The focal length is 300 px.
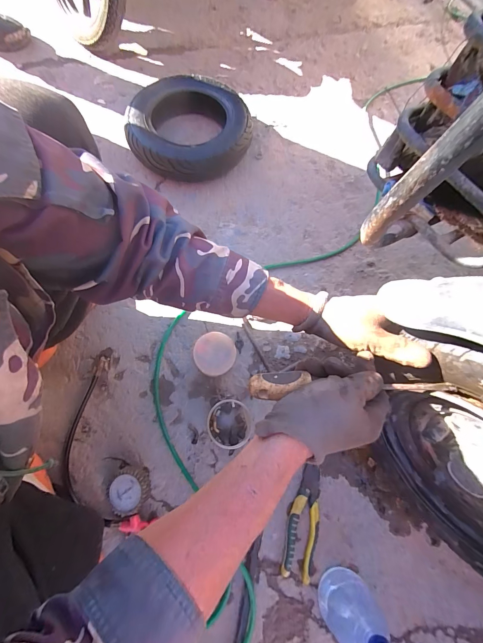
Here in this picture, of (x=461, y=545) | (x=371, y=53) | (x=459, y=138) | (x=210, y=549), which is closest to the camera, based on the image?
(x=459, y=138)

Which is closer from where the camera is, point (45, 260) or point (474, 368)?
point (45, 260)

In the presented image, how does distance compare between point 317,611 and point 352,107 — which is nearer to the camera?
point 317,611

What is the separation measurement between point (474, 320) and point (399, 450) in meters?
0.269

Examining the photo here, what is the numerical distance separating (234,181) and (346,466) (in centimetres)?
70.4

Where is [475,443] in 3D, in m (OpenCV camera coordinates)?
(0.257, 0.132, 0.360)

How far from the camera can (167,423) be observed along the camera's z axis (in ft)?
1.960

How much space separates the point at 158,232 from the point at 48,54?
1009 millimetres

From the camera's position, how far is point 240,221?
748 millimetres

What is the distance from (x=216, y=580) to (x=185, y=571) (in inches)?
0.99

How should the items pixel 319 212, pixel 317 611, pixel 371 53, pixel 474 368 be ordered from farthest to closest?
pixel 371 53 > pixel 319 212 > pixel 317 611 > pixel 474 368

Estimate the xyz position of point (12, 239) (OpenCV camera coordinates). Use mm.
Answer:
(-178, -65, 214)

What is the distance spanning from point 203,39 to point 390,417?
1186 mm

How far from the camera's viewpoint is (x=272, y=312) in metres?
0.388

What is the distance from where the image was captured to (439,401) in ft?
1.242

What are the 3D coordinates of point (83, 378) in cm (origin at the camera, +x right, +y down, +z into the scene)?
(-32.7, 11.4, 60.1)

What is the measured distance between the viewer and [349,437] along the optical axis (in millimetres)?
287

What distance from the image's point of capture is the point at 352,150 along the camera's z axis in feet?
2.846

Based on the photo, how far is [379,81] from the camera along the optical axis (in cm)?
90.6

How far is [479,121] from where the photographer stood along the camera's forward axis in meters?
0.209

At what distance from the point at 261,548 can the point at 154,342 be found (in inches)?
16.61

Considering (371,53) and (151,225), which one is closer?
(151,225)

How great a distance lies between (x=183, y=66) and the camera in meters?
0.872
